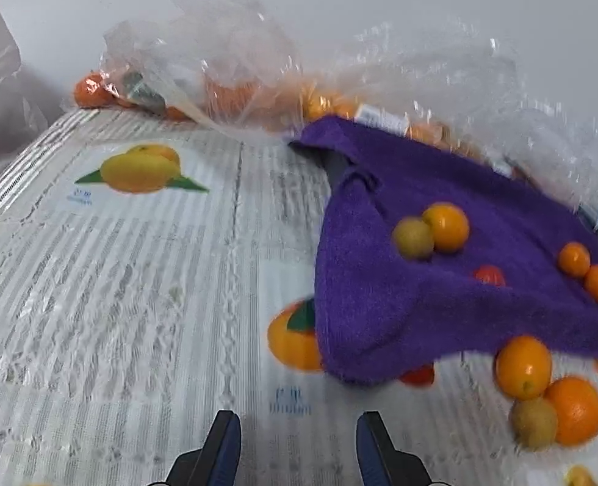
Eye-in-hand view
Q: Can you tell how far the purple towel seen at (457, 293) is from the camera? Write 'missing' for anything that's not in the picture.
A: 0.160 m
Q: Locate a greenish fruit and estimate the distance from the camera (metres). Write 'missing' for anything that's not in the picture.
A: (413, 237), 0.209 m
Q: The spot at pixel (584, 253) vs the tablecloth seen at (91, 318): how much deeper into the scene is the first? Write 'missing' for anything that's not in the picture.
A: 0.135 m
